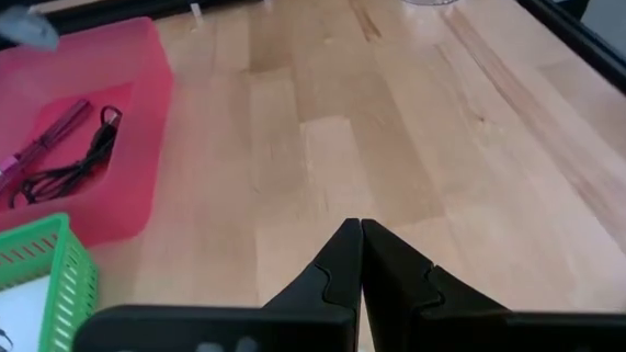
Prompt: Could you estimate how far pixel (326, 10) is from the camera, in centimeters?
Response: 48.8 centimeters

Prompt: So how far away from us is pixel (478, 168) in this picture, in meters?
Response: 0.281 meters

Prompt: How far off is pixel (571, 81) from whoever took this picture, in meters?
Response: 0.328 meters

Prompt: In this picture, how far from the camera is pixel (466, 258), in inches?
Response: 9.3 inches

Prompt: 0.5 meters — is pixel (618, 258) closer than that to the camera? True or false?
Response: True

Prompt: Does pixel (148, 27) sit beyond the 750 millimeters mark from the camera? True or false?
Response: False

